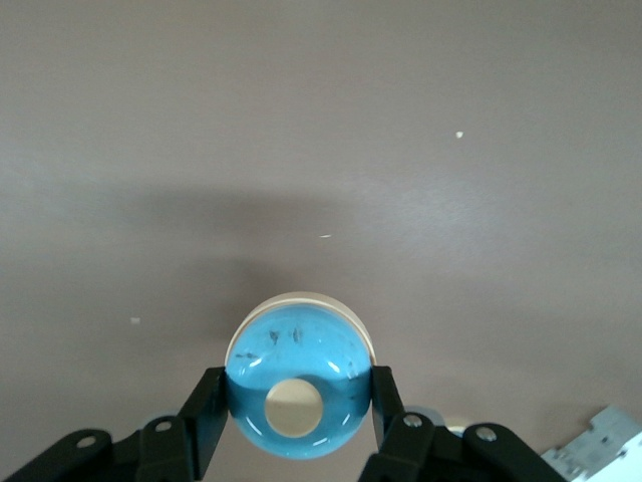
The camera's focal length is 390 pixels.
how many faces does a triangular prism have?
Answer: five
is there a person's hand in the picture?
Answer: no, there's no hand in view.
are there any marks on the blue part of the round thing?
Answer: yes, it has a few dark smudges near its top edge.
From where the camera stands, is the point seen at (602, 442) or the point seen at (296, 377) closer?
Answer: The point seen at (296, 377)
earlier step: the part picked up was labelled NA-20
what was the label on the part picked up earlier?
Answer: NA-20
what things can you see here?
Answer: black gripper fingers, a round object, a pale grey piece, small white specks, a plain surface
